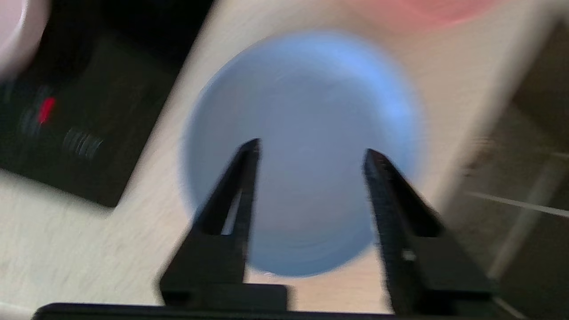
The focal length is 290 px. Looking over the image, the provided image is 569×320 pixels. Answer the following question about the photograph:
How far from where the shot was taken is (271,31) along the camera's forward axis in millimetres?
267

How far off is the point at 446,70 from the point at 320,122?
0.178 meters

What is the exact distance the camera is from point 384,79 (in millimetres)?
282

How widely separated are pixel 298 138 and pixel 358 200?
9.4cm

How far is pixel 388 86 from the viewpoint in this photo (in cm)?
28.5

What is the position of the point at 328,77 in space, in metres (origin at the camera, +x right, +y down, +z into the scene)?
(0.043, -0.086, 0.285)

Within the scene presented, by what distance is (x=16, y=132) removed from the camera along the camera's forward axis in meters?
0.215

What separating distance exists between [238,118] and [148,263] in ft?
0.507

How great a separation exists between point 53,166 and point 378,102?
0.294 metres

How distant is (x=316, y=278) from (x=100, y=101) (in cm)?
26.6

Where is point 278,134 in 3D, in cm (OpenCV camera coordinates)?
(-0.7, -2.9, 28.1)

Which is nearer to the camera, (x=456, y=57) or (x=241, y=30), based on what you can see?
(x=241, y=30)

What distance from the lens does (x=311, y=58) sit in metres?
0.274

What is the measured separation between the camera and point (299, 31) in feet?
0.902

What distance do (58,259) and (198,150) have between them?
0.146 metres

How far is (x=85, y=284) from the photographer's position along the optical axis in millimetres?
245

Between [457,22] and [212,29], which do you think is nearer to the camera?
[212,29]

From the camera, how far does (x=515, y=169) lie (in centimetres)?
70.3

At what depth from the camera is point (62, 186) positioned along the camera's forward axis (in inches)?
9.02

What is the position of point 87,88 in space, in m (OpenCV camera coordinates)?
(-0.157, -0.060, 0.227)

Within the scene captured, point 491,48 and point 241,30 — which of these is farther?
point 491,48
